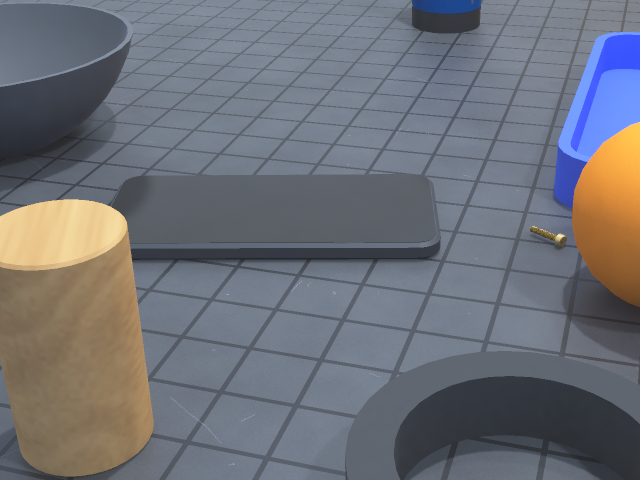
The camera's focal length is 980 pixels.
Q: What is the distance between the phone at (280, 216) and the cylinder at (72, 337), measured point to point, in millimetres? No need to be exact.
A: They're about 177 millimetres apart.
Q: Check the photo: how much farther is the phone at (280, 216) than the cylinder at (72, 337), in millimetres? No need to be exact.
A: It's 164 millimetres farther away.
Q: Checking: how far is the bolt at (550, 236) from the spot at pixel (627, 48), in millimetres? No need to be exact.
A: Close to 247 millimetres.
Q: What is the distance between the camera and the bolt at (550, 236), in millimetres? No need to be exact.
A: I'd estimate 437 millimetres.
